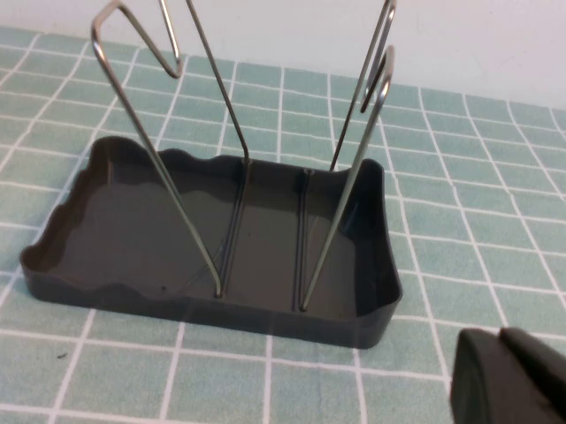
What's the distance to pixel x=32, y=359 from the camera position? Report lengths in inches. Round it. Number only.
13
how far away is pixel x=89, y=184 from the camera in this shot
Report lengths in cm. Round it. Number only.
47
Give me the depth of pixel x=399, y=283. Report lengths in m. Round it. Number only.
0.39
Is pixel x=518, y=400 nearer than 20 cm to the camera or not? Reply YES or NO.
YES.
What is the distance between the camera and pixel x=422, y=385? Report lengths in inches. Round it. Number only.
15
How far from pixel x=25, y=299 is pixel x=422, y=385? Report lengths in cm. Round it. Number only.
28
